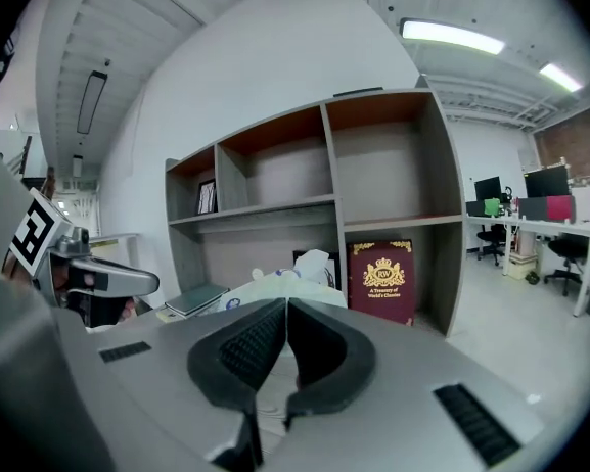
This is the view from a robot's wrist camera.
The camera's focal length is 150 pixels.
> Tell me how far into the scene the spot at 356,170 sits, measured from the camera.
~0.380 meters.
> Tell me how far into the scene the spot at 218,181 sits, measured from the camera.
~0.380 meters.
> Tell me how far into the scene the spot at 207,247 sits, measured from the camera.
~0.607 meters.
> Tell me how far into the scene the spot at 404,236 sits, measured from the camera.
~0.363 meters.
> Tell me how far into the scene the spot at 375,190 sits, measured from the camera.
~0.373 meters.
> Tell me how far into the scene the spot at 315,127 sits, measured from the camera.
~0.354 meters.
